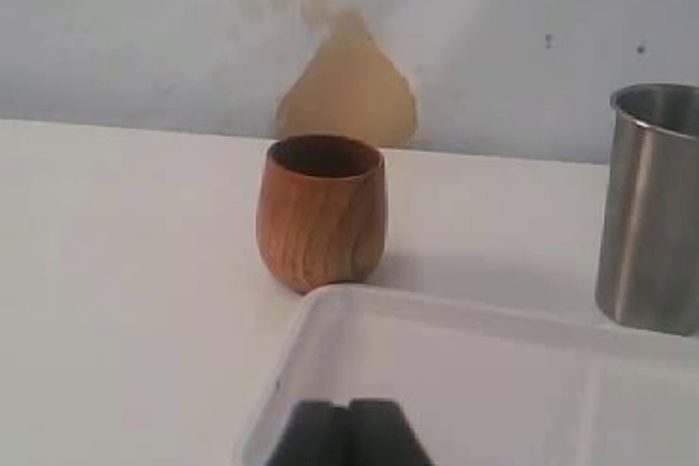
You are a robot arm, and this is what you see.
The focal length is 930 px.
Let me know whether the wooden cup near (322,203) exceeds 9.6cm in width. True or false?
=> False.
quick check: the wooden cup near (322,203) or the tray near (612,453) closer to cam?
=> The tray.
